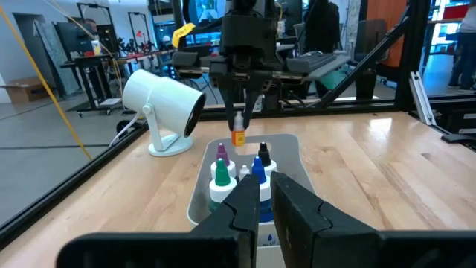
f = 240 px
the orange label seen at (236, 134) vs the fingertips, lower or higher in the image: Higher.
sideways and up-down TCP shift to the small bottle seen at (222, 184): Left 0.03 metres, then down 0.07 metres.
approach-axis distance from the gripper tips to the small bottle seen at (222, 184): 0.11 metres.
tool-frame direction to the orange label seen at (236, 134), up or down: Down.
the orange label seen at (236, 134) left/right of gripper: Left.
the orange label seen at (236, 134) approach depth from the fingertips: 0.21 metres.
